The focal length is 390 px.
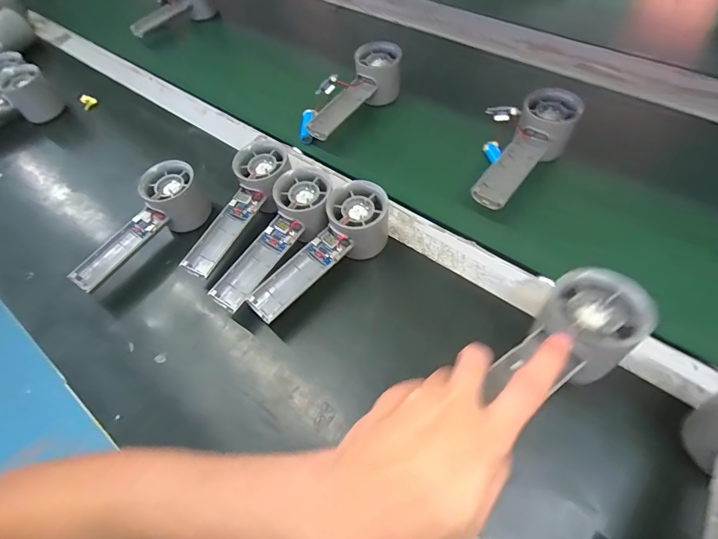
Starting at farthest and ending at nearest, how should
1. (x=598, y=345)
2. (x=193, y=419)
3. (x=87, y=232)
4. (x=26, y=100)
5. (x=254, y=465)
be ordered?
(x=26, y=100) > (x=87, y=232) > (x=193, y=419) > (x=598, y=345) > (x=254, y=465)

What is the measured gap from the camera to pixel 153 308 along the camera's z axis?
38.0 centimetres

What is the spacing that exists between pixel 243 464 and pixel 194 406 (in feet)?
0.427

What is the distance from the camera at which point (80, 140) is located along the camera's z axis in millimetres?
532

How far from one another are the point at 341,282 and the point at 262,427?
0.490ft

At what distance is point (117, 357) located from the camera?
352 mm

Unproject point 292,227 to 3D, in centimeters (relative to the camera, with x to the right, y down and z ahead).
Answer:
(-6.5, -4.0, 37.7)

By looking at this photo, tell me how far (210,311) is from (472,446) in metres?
0.269

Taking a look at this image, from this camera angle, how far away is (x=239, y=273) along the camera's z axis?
0.366m

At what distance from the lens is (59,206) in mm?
455

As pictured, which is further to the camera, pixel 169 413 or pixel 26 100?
pixel 26 100

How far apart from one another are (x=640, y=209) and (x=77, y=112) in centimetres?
104.3

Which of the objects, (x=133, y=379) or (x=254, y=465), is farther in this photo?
(x=133, y=379)

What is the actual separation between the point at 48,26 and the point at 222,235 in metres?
0.650

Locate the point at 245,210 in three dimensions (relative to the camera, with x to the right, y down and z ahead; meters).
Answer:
(-0.118, -0.061, 0.402)

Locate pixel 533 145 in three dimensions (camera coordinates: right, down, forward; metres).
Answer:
(0.185, -0.132, 0.425)

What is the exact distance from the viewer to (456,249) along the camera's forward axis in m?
0.397

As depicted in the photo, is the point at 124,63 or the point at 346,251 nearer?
the point at 346,251

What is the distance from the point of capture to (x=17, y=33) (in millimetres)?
634

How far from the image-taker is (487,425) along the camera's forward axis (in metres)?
0.206

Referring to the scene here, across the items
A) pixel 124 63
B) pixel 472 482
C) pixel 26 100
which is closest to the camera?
pixel 472 482

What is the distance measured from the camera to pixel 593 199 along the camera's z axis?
89.7 cm

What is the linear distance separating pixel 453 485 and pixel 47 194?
542 millimetres
